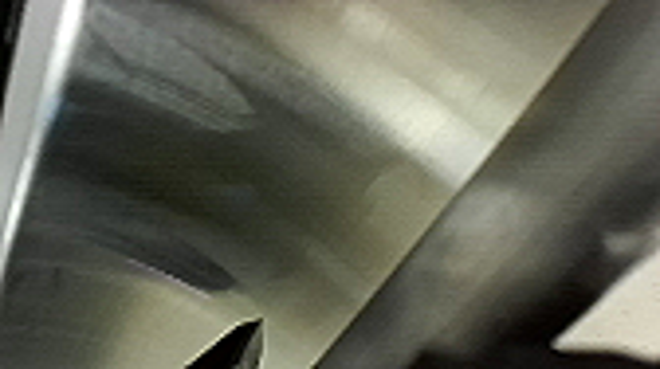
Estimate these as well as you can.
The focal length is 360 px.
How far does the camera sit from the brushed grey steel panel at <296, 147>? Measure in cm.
10.2 cm
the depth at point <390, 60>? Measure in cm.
9.2 cm
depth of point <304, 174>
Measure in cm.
10.5 cm
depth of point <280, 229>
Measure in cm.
11.4 cm
